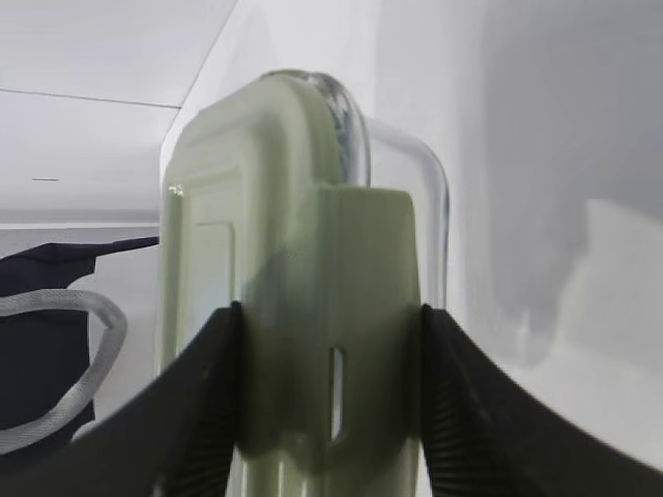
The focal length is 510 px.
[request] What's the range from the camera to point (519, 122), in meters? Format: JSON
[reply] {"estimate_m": 0.182}
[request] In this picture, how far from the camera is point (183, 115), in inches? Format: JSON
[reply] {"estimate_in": 26.6}
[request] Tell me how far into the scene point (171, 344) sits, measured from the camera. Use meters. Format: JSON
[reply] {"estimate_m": 0.163}
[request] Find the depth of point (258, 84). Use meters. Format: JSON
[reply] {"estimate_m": 0.126}
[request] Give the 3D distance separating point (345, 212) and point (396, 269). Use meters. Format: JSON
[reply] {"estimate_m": 0.017}
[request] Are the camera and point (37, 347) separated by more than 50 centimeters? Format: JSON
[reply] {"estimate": false}
